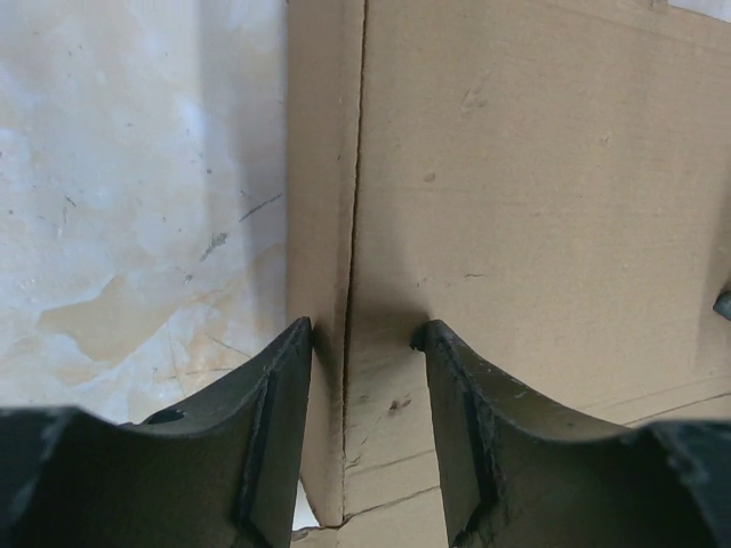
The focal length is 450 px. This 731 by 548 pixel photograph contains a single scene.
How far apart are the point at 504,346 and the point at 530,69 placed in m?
0.100

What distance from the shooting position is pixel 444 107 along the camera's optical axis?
138 mm

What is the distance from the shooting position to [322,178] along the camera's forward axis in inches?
5.52

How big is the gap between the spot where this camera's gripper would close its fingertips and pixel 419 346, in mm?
17

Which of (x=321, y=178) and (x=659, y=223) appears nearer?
(x=321, y=178)

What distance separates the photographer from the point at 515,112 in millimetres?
150

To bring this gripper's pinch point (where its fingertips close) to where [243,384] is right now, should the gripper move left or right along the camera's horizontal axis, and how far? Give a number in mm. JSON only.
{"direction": "left", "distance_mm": 27}

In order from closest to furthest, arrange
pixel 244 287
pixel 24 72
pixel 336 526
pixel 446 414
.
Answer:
pixel 446 414 < pixel 24 72 < pixel 336 526 < pixel 244 287

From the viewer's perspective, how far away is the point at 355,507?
0.160 meters

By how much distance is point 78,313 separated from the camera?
156 millimetres

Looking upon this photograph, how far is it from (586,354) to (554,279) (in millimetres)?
44

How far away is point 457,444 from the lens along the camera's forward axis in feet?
0.321

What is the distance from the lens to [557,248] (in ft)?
0.565

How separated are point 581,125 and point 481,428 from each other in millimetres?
133

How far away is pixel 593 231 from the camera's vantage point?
179 millimetres

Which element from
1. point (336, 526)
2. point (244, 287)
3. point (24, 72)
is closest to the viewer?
point (24, 72)

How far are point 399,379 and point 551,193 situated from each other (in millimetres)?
88

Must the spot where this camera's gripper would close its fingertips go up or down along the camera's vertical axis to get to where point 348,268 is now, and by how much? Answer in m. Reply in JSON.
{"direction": "up", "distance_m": 0.021}

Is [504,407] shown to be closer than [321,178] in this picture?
Yes

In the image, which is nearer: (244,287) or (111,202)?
(111,202)

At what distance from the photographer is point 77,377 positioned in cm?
16.1

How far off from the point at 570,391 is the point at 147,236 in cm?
18.4

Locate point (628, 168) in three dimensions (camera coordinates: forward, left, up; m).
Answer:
(0.179, -0.104, 0.043)

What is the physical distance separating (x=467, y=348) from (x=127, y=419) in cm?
13.7

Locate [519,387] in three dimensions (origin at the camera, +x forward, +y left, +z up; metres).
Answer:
(0.091, -0.030, -0.023)

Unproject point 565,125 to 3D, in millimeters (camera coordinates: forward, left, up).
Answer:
(160, -70, 54)

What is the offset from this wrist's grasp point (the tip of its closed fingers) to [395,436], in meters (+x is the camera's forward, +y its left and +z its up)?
(0.010, -0.008, -0.039)
